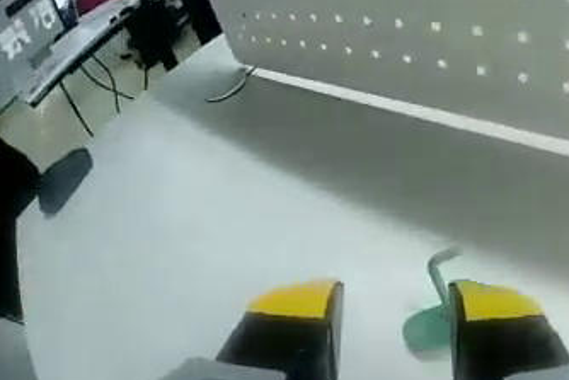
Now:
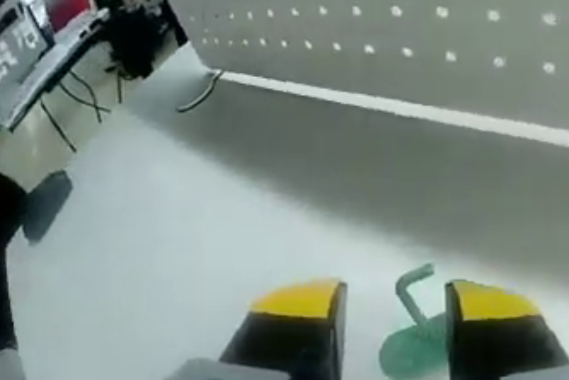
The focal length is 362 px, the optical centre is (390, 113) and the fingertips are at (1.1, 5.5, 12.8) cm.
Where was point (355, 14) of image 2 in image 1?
[396, 26]
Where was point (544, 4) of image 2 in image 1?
[564, 29]
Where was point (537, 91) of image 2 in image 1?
[551, 105]
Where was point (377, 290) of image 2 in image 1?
[394, 277]
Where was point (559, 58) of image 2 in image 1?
out of view
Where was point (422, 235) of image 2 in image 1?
[442, 227]
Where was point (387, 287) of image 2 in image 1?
[410, 271]
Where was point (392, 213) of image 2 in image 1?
[411, 206]
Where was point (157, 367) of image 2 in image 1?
[165, 354]
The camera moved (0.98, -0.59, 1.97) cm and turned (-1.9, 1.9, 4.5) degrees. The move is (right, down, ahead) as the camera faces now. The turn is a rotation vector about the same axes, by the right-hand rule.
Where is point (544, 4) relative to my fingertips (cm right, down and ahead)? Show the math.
Same point in image 1: (564, 29)
Lens distortion: too large to triangulate
Estimated depth ≈ 13.7 cm
Right of the camera ≈ 6.5 cm
Down from the camera ≈ -4.6 cm
Offset = (right, down, depth) − fingertips = (6.5, -4.6, 13.7) − (1.1, 5.5, 12.8) = (5.4, -10.1, 0.9) cm
Is that point where the fingertips would close? no
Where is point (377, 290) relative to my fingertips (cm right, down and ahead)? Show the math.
Same point in image 1: (394, 277)
Lens distortion: too large to triangulate
Estimated depth ≈ 15.2 cm
Right of the camera ≈ -0.6 cm
Down from the camera ≈ 8.1 cm
Offset = (right, down, depth) − fingertips = (-0.6, 8.1, 15.2) − (1.1, 5.5, 12.8) = (-1.7, 2.6, 2.4) cm
Is that point where the fingertips would close? no
